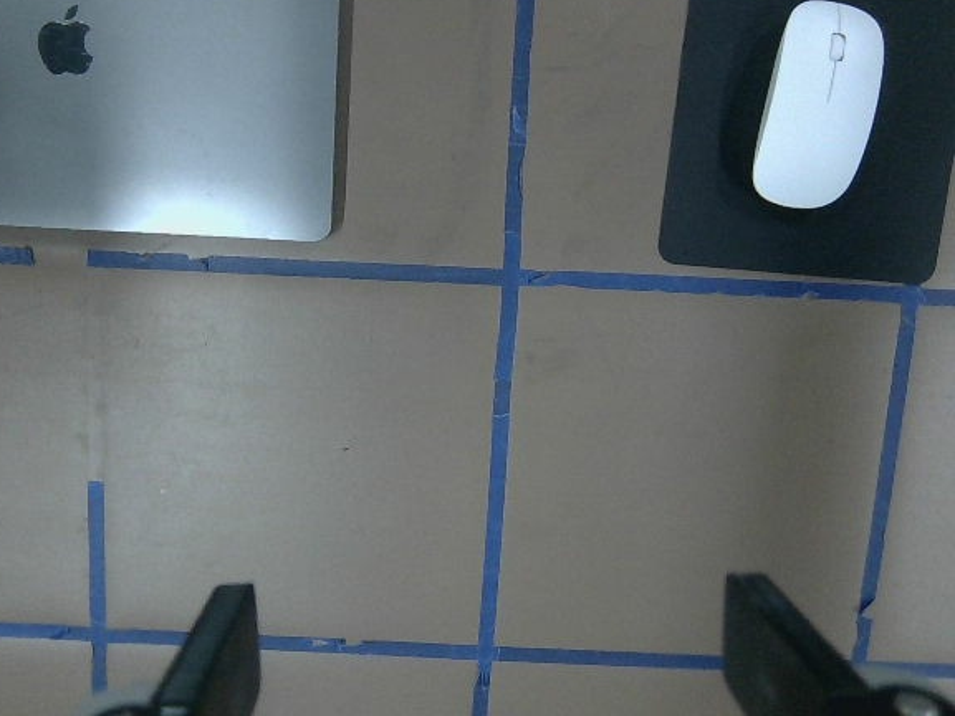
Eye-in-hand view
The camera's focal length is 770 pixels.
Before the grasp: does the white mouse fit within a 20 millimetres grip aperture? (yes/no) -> No
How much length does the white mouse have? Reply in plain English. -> 110 millimetres.
